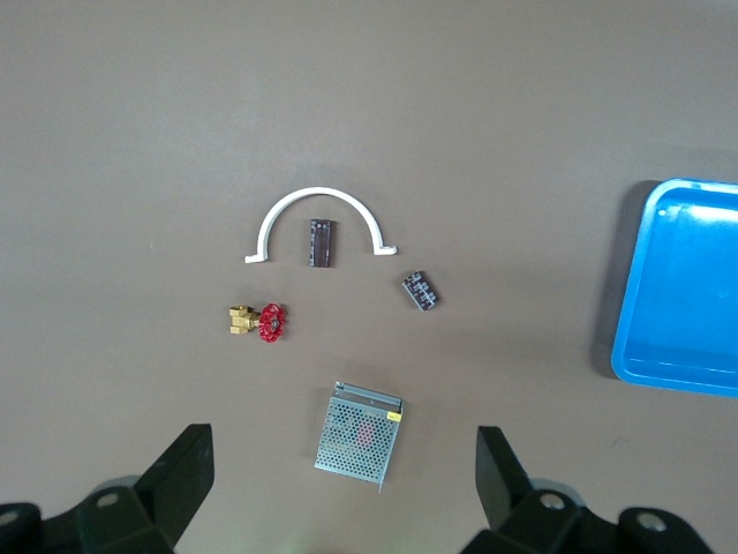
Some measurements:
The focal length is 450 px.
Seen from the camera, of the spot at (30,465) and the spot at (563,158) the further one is the spot at (30,465).
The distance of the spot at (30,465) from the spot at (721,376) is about 1.011 meters.
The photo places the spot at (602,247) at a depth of 0.581 meters.
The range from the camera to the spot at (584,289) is 0.592 meters.
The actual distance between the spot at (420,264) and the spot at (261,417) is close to 0.321 meters.
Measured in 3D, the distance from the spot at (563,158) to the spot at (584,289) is 0.173 meters.
